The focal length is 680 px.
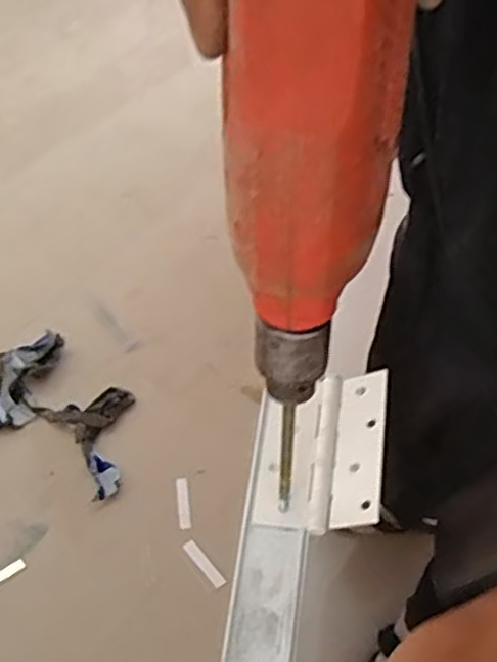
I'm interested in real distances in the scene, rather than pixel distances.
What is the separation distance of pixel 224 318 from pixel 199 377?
15.3cm

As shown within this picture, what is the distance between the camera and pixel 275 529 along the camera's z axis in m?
0.365

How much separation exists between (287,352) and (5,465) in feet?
3.873

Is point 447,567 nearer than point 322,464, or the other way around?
point 322,464

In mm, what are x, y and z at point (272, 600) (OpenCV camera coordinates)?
(12, 142, 340)

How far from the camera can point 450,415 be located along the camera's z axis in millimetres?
538

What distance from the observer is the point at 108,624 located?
113.7 cm

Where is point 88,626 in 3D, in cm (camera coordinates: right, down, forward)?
(-28.1, 51.4, 113.5)

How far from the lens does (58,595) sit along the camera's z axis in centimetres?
115.7

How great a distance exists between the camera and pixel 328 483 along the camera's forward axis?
1.244ft

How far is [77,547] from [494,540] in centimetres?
83.4

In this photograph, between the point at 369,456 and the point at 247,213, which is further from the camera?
the point at 369,456

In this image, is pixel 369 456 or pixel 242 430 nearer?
pixel 369 456

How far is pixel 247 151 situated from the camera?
0.240m

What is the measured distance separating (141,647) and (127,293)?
30.09 inches

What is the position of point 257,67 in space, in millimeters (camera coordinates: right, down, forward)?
(4, -75, 225)

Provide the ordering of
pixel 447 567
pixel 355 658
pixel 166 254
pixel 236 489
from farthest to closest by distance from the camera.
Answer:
pixel 166 254
pixel 236 489
pixel 355 658
pixel 447 567

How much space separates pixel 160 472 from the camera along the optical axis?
1281 mm

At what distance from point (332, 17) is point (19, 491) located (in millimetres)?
1256

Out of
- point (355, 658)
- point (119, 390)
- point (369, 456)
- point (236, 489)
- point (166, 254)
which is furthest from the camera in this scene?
point (166, 254)

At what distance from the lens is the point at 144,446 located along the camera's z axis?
131.3 cm

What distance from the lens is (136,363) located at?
4.750 ft

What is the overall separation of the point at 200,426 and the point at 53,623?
1.473ft
